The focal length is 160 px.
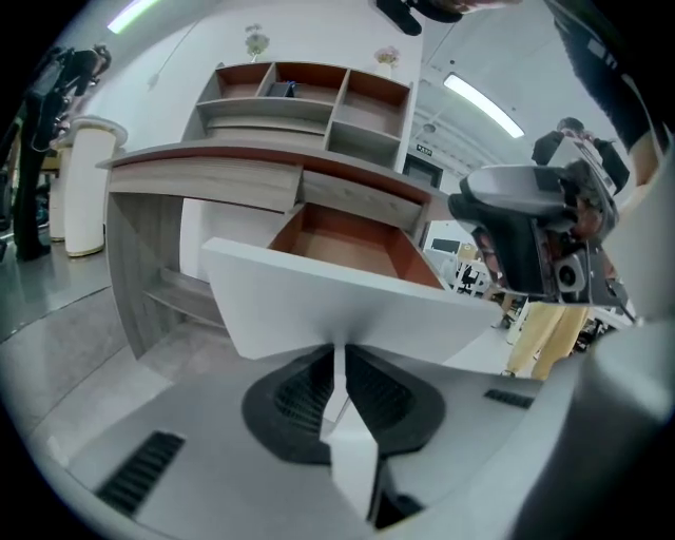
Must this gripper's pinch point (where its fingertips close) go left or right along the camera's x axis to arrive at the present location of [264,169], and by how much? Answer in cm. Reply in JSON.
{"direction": "left", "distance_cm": 12.0}

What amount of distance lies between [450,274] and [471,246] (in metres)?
1.416

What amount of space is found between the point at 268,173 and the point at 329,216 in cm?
12.8

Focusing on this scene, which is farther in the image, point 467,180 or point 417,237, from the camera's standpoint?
point 417,237

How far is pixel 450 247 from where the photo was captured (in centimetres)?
245.7

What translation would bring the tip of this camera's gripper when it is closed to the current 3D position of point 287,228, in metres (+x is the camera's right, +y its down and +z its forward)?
(-0.066, -0.099, 0.060)

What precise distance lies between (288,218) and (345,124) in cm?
47.6

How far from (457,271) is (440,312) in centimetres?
393.4

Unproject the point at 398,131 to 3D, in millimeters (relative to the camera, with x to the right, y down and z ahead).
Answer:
(221, -523, 471)

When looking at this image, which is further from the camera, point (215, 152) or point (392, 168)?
point (392, 168)

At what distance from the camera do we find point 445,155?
2.449 meters

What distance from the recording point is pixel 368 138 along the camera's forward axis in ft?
1.520

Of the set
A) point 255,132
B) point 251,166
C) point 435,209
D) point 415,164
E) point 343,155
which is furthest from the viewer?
point 415,164

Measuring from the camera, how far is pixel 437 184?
2.854m

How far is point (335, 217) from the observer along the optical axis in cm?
28.9

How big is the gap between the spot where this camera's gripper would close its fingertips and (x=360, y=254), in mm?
173

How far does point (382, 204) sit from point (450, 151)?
3677mm

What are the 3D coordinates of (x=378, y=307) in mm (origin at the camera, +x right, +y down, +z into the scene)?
(24, 23, 94)

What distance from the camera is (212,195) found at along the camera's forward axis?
8.10 inches

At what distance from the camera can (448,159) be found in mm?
2467

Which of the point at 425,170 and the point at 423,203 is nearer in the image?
the point at 423,203

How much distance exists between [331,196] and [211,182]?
0.660 ft

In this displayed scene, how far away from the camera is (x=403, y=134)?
423 millimetres

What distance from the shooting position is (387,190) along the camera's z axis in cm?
22.6

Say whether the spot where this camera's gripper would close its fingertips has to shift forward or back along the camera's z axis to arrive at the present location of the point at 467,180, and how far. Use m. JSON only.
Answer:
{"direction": "back", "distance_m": 0.027}

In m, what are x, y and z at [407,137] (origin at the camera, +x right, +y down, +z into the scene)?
(0.293, -0.570, 0.541)

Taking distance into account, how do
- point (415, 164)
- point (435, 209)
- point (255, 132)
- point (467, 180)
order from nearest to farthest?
point (467, 180)
point (435, 209)
point (255, 132)
point (415, 164)
